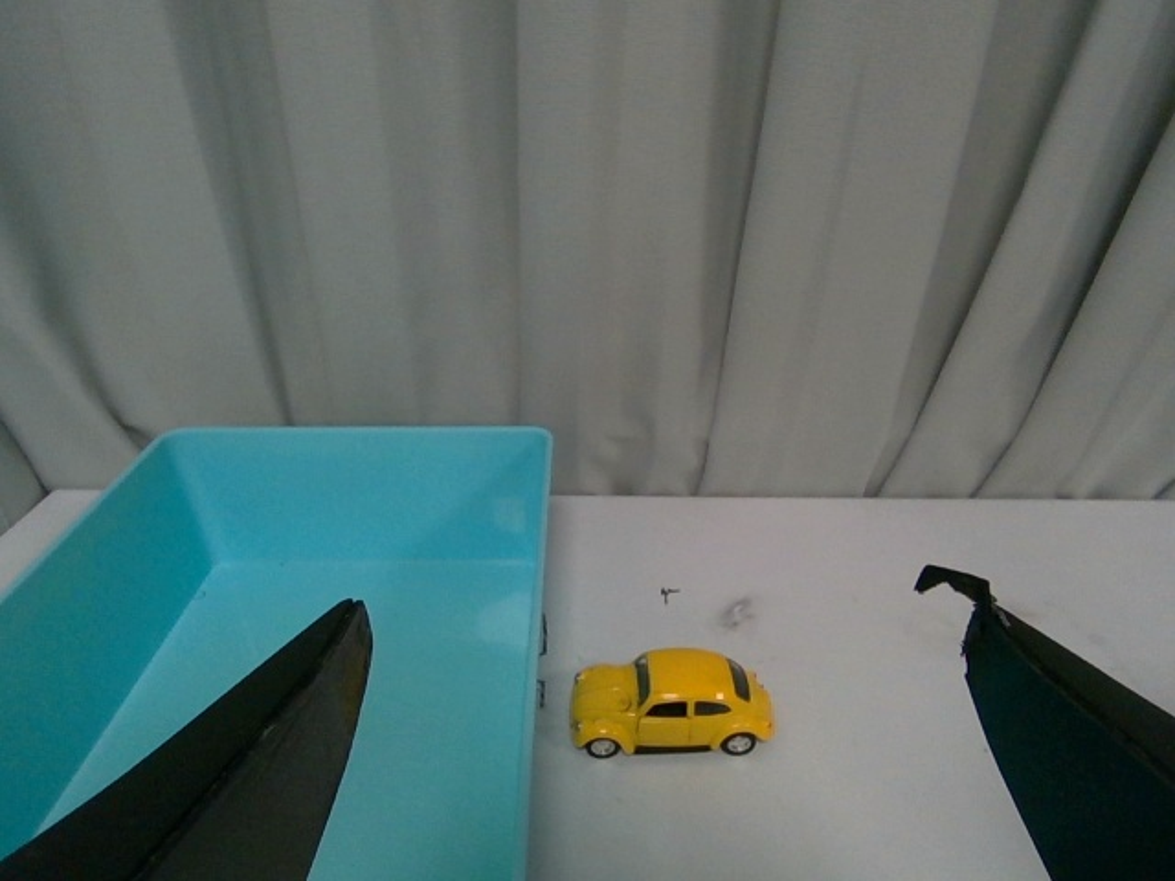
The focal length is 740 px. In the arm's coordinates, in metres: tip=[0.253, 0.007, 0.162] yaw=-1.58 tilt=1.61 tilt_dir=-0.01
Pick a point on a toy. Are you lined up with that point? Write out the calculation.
Toy: pixel (671, 702)
Where the gripper would land if it went straight down: below the image
Error right in the image ≈ 0.037 m
Error up in the image ≈ 0.184 m
Image right, in the arm's axes = (cos(yaw), sin(yaw)) = (cos(-1.58), sin(-1.58)) = (-0.009, -1.000)
Image up, in the arm's axes = (-sin(yaw), cos(yaw)) = (1.000, -0.009)
Move = error right × image right + error up × image up = 0.037 × (-0.009, -1.000) + 0.184 × (1.000, -0.009) = (0.184, -0.039) m
Goal = tip + move = (0.253, 0.007) + (0.184, -0.039) = (0.437, -0.032) m
Length of the move = √(0.184² + (-0.039)²) = 0.188 m
Lined up (within 0.02 m)? 0.188 ≥ 0.02, so no
